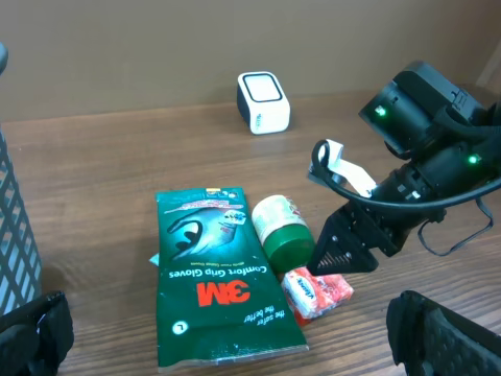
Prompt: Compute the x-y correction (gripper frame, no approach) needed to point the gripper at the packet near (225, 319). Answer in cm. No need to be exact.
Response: 1 left, 19 down

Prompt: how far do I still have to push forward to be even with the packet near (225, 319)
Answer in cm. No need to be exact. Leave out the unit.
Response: 18

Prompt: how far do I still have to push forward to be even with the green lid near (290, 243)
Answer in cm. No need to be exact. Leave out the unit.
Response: 28

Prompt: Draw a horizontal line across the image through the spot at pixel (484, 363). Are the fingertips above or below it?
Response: Above

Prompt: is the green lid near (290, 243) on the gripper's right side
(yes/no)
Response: Yes

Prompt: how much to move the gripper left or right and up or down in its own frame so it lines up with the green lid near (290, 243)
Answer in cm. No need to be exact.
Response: 7 right, 17 down

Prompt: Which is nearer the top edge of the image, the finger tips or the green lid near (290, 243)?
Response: The green lid near (290, 243)

